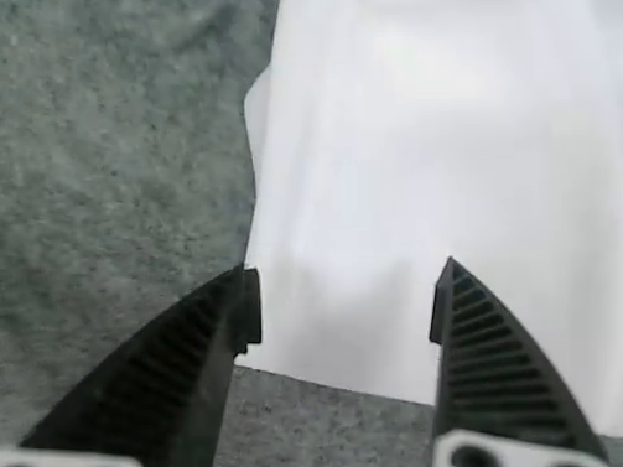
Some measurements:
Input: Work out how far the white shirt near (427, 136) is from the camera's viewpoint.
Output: Approx. 14.3 centimetres
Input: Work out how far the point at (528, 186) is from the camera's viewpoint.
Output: Approx. 14.8 centimetres
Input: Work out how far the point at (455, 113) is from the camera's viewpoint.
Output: Approx. 14.2 centimetres
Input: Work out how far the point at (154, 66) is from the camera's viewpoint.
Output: Approx. 13.4 centimetres
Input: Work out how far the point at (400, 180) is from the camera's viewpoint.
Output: Approx. 14.6 centimetres
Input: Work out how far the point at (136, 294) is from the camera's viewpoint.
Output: Approx. 16.6 centimetres
